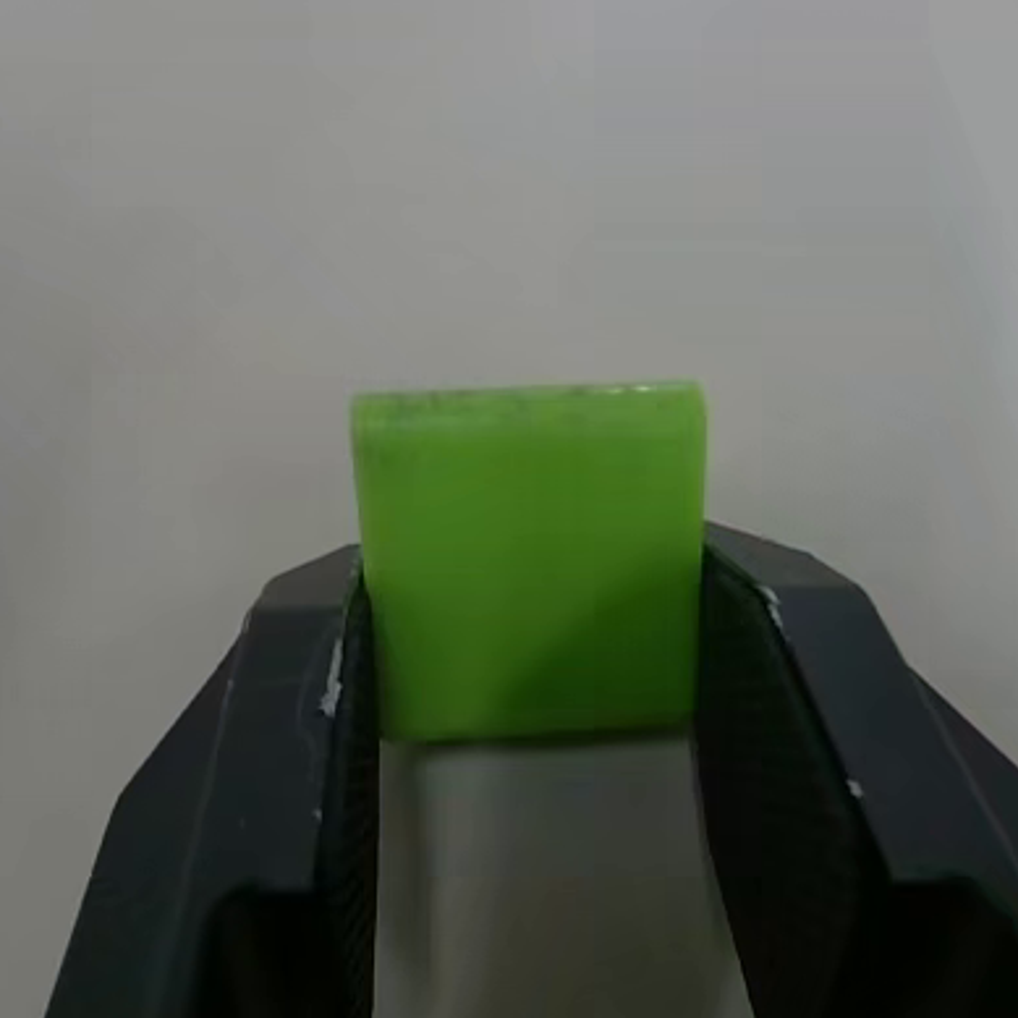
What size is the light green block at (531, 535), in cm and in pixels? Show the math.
Physical size ≈ 3.0 cm
Edges: (527, 388), (537, 735)
Apparent size = √((537 - 527)² + (735 - 388)²) = 347 px
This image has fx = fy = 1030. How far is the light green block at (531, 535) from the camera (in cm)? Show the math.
Distance from the camera = focal length · physical size / apparent size = 1030 · 3.0 / 347 = 8.9 cm
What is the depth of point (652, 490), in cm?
8.5
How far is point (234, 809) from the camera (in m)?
0.06
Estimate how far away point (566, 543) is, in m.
0.09
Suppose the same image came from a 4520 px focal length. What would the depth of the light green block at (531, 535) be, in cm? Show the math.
Distance from the camera = focal length · physical size / apparent size = 4520 · 3.0 / 347 = 39.1 cm
